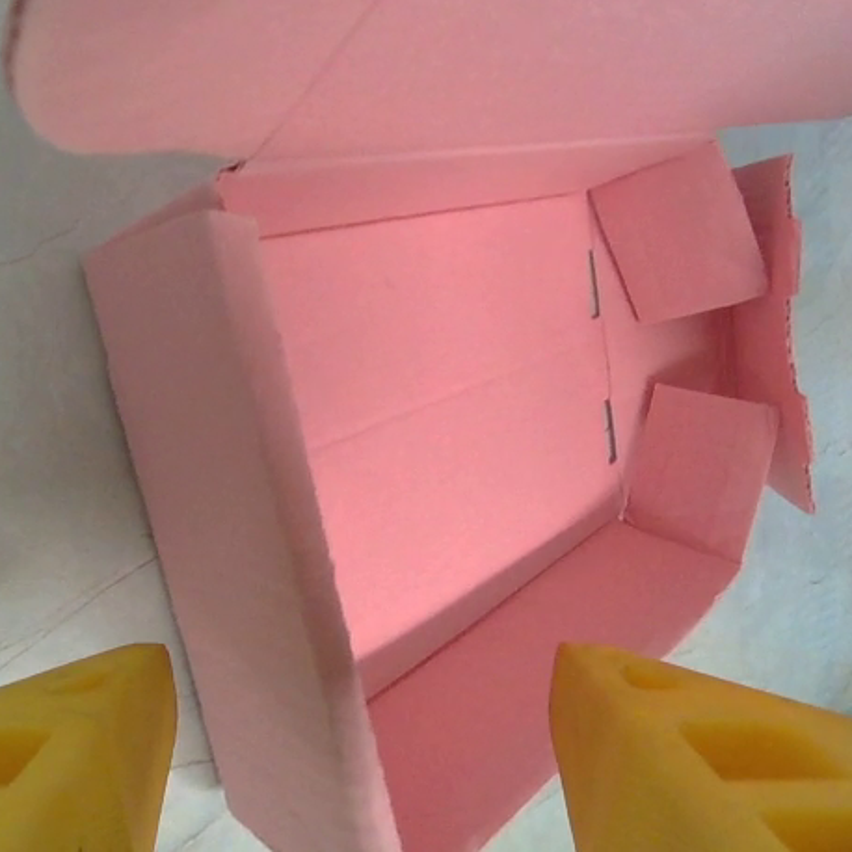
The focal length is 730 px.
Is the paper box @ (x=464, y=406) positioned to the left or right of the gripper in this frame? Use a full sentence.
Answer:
Relative to the gripper, the paper box is on the right.
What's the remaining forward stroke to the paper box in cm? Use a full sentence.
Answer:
The gripper's remaining advance to be level with the paper box is 9.0 centimeters.
